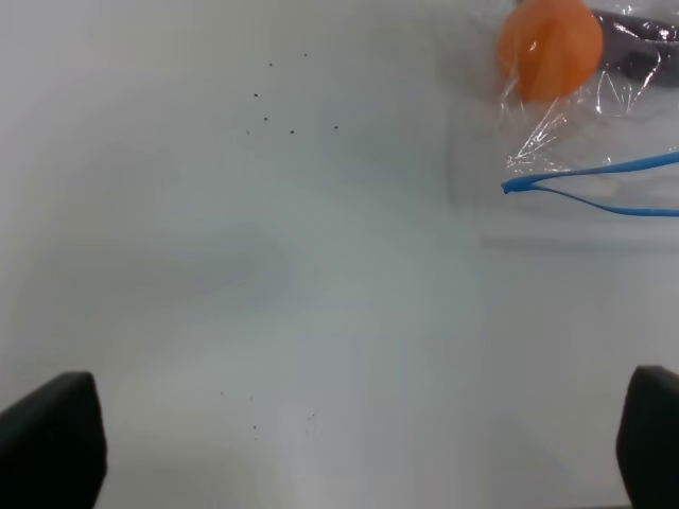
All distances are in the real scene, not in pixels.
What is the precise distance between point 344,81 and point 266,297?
0.145 metres

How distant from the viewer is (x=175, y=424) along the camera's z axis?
1.180 ft

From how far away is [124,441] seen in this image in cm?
35.7

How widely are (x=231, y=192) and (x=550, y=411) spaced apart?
22.5 centimetres

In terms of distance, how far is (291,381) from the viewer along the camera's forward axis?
36.7cm

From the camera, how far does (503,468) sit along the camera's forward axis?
1.188 ft

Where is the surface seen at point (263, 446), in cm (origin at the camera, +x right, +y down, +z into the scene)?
(-4.2, 10.9, 35.9)

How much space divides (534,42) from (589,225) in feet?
0.374

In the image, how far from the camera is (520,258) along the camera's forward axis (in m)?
0.389

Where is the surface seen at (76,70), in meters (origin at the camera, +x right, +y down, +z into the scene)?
(-0.161, -0.111, 0.401)

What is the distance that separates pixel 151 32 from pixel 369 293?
0.703ft

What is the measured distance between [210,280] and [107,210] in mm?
74

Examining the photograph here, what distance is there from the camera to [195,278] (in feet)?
1.237

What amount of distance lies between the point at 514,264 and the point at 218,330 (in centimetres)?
17.9

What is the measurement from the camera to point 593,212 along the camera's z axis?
398mm

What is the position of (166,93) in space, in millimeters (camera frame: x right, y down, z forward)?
(-107, -97, 401)

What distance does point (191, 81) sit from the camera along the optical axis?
0.404 m

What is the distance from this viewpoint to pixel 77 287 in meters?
0.373
